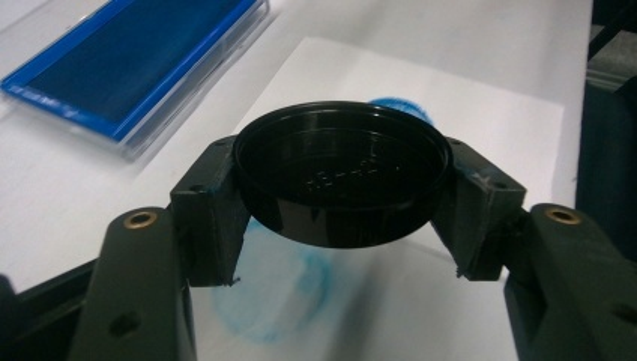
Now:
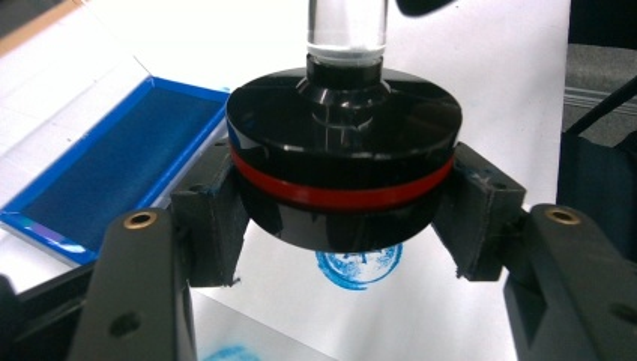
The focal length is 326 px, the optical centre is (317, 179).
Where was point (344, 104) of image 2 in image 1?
moved
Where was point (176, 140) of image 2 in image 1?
[197, 27]
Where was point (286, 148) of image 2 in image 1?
moved
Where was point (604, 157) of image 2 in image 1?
[606, 98]
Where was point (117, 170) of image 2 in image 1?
[133, 52]
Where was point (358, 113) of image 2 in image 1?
moved
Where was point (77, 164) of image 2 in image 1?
[85, 44]
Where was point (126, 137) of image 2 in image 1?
[140, 22]
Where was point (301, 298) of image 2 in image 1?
hidden
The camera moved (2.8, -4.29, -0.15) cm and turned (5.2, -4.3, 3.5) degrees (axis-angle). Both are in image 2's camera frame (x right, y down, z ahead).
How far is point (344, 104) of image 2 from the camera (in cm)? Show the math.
Match in image 1: it moved, so can't triangulate
Depth by eye ~ 7.1 cm
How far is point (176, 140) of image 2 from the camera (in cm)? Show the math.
Match in image 1: (197, 27)
Lens distortion: small
With the camera's turn undone = (197, 27) rotated by (-5.2, 4.3, -3.5) degrees = (220, 71)
Disparity in y = 71 - 140 = -69 px
Pixels from centre = 71 - 179 = -108 px
Depth = (focal length * move down - pixels from centre * move ahead) / disparity = (326 * (-4.29) - (-108) * (-0.15)) / (-69) = (-1398.54 - 16.2) / (-69) = -1414.74 / (-69) = 20.5 cm
